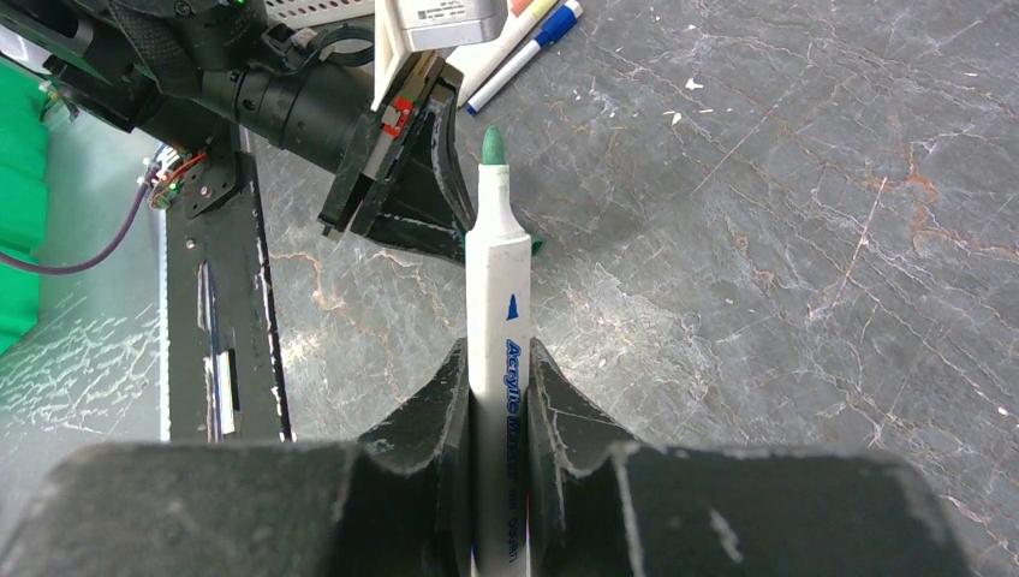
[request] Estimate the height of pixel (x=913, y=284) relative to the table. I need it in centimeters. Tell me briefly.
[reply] It's 0.0cm up.
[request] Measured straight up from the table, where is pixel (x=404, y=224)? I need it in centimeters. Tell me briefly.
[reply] Its height is 6.0cm.
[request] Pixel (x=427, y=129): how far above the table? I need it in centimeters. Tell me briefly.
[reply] It's 10.6cm up.
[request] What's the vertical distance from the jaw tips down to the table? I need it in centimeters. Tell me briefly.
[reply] The tips are 14.9cm up.
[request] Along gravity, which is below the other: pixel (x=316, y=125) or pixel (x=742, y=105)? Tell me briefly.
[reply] It's pixel (x=742, y=105).
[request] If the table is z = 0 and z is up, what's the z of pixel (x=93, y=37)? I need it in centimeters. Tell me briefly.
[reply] Its height is 19.6cm.
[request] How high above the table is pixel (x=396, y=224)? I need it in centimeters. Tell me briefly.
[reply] Its height is 6.3cm.
